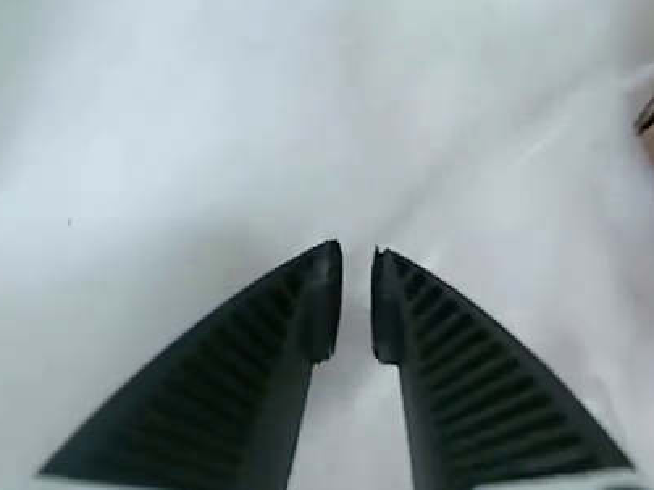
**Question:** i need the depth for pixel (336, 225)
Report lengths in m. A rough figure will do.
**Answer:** 0.16

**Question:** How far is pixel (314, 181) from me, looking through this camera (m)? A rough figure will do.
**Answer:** 0.16

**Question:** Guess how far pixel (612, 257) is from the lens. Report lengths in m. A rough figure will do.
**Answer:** 0.16

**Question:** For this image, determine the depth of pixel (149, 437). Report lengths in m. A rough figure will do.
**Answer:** 0.09

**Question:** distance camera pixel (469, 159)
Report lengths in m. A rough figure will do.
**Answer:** 0.16

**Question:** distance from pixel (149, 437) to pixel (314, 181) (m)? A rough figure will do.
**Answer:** 0.08

